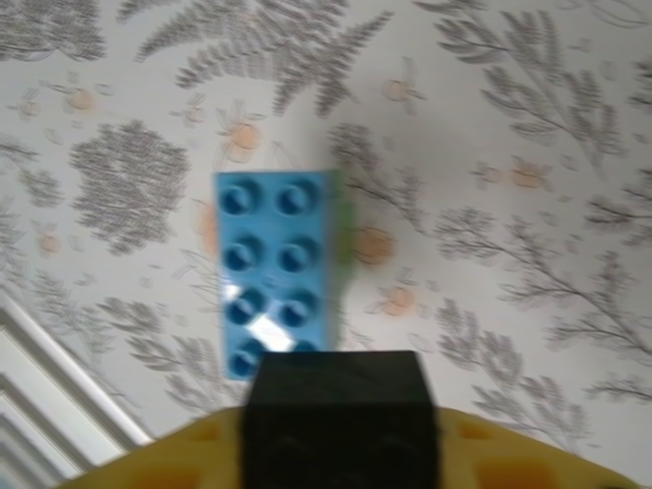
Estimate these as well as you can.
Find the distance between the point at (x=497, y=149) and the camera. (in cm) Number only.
19.7
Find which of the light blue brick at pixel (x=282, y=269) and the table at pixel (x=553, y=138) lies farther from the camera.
table
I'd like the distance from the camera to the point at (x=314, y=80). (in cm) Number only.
20.4
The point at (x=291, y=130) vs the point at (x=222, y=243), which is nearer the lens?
point at (x=222, y=243)
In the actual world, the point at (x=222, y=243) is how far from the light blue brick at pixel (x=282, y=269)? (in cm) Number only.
2.0
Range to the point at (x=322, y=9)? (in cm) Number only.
19.9
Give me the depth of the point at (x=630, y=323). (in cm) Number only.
19.9
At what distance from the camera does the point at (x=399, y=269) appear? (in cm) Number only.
21.2
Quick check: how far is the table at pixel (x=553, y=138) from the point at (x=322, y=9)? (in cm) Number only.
10.7
